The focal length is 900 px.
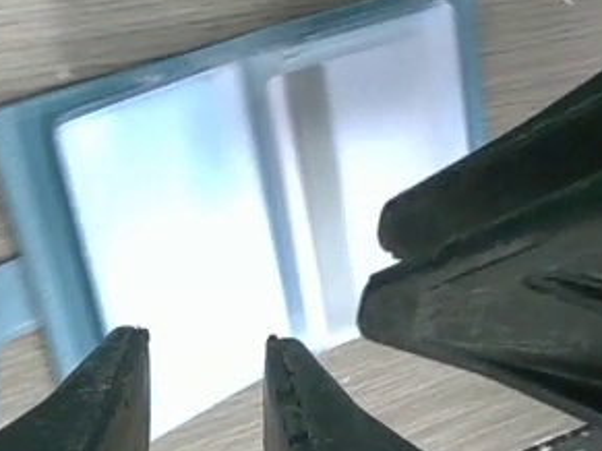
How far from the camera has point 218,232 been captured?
0.874ft

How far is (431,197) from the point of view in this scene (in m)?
0.21

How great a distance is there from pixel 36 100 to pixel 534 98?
177 mm

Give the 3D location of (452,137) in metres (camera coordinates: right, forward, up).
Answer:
(0.049, 0.300, 0.029)

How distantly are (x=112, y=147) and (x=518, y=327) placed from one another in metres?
0.12

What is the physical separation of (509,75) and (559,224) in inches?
6.30

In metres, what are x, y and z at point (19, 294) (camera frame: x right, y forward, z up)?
(-0.077, 0.238, -0.019)

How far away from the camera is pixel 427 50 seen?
282mm

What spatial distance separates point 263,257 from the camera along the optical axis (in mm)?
278

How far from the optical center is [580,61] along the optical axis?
0.33 meters

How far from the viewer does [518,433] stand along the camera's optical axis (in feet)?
1.19

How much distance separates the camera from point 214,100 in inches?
9.95

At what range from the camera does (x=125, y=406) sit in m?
0.11

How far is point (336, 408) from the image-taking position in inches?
4.24

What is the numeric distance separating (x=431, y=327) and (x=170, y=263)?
4.06 inches

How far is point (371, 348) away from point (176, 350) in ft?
0.24

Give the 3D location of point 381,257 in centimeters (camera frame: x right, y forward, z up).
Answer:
(2.6, 30.3, -1.1)

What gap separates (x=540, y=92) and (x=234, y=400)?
15.1 cm
